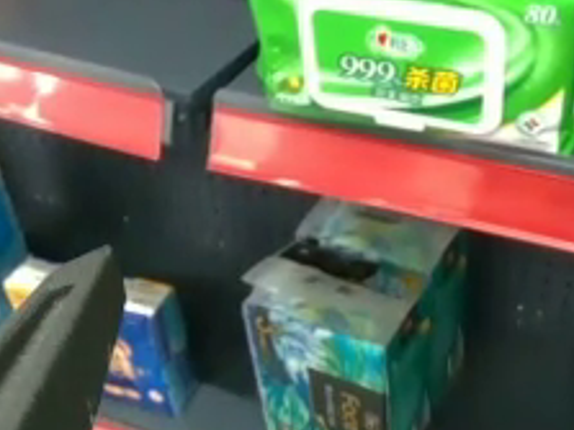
Operator: The spot at (395, 302) is how far from the spot at (523, 361)? Use metres. Tell me briefly.
Robot: Best guess: 0.233 meters.
Operator: Range to the spot at (168, 132)? Use metres. Tell me briefly.
Robot: 0.563 meters from the camera.
Operator: What's the range from the camera to the spot at (395, 302)? Use metres. Answer in a sentence.
Robot: Its depth is about 0.675 meters.
